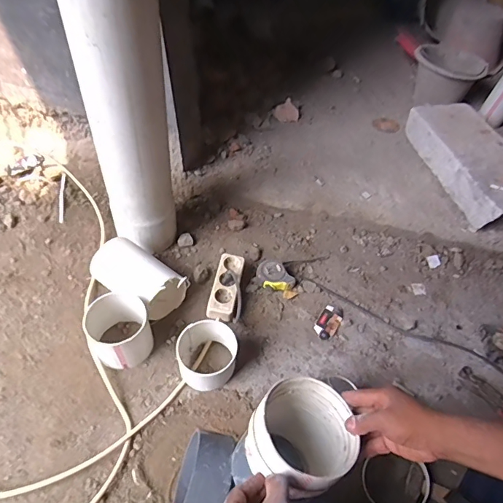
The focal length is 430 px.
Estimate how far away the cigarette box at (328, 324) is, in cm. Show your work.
Endpoints: (339, 308), (320, 339)
Real span ~ 8.4 cm
Apparent span = sqrt((339 - 320)**2 + (339 - 308)**2) = 36 px
Distance from the camera = focal length * real span / apparent span = 430 * 8.4 / 36 = 100.3 cm
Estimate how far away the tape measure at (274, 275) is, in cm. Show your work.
Endpoints: (256, 277), (294, 277)
Real span ~ 9.3 cm
Apparent span = 294 - 256 = 38 px
Distance from the camera = focal length * real span / apparent span = 430 * 9.3 / 38 = 105.2 cm
